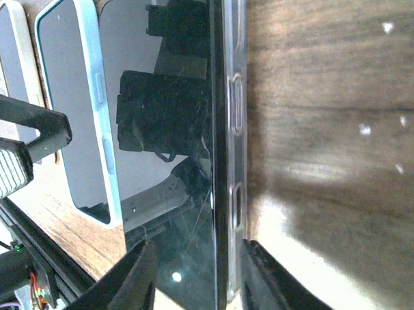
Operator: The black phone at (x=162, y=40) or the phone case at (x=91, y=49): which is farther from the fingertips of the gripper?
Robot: the phone case
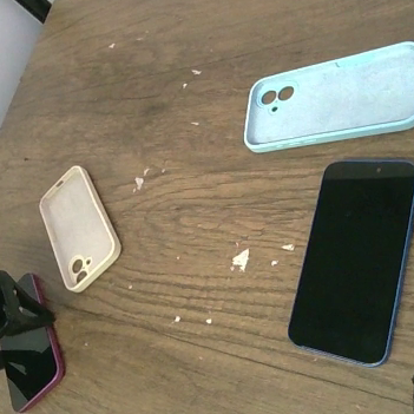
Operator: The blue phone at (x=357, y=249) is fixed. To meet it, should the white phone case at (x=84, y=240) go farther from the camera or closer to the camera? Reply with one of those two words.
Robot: closer
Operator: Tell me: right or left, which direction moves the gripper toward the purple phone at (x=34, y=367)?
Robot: left
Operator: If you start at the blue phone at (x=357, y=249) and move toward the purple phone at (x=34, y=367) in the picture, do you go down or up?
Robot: down
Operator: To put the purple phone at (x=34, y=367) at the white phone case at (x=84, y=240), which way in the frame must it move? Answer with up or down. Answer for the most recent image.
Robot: up
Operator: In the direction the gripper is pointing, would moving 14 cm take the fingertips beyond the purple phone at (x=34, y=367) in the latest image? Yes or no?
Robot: no
